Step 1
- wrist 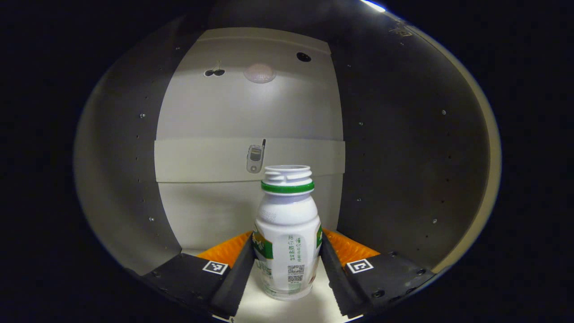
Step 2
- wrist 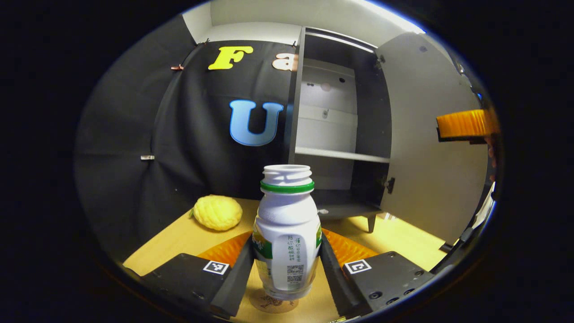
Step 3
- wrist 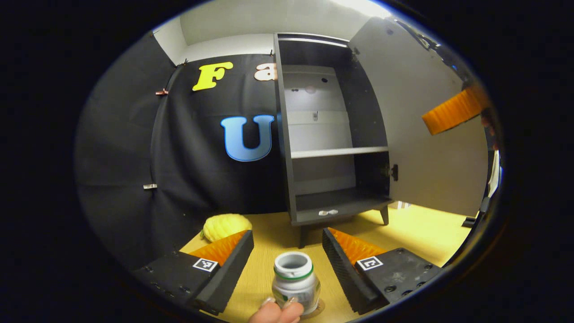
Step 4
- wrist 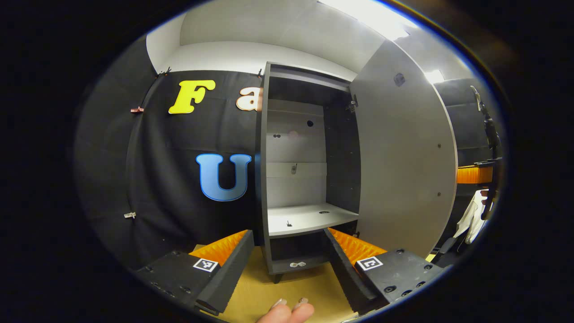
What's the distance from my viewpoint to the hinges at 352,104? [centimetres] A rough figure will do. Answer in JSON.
{"result_cm": 52}
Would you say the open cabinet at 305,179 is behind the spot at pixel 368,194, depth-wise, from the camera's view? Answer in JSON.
{"result": true}
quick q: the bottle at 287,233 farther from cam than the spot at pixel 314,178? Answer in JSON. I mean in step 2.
{"result": false}
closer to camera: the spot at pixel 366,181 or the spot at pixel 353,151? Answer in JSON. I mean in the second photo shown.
{"result": "spot at pixel 366,181"}
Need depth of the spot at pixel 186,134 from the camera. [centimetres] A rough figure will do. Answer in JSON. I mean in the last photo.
{"result_cm": 68}
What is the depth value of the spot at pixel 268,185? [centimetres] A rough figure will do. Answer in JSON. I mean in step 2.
{"result_cm": 9}
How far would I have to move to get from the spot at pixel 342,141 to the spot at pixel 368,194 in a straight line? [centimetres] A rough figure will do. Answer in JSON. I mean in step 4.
{"result_cm": 30}
